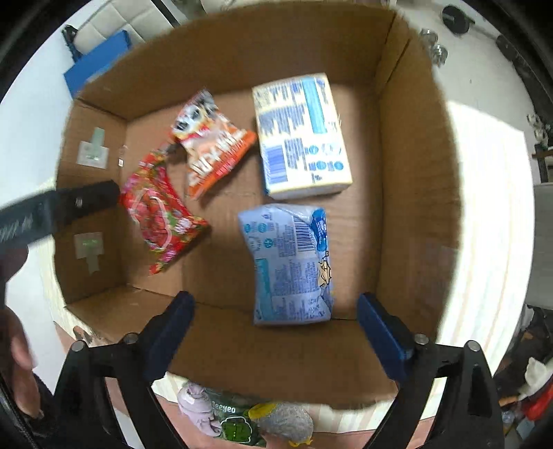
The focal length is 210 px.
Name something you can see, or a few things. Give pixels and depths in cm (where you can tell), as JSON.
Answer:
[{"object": "green packet", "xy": [235, 423]}, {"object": "light blue tissue pack", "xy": [290, 262], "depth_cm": 14.6}]

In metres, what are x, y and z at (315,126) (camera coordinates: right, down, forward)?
(0.027, -0.071, 0.127)

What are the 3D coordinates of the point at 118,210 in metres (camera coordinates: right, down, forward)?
(-0.204, -0.031, 0.223)

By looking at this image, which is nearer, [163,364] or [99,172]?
[163,364]

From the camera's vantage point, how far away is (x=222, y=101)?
18.6 cm

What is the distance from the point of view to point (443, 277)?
7.6 centimetres

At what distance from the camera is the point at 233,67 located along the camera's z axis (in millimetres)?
144

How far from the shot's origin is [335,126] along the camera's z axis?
4.95 inches

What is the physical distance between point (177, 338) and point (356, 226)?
0.157m

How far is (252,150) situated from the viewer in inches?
7.32

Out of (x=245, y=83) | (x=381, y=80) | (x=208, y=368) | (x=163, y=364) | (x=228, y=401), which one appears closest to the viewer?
(x=163, y=364)

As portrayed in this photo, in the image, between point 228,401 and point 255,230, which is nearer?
point 255,230

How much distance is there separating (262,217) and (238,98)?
0.132 m

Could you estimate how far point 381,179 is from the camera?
164 mm

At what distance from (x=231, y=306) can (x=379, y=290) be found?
5.54 inches

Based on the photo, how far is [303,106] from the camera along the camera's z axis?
12.7 centimetres

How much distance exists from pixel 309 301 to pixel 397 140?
13.3 centimetres

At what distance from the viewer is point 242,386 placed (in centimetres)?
9.5
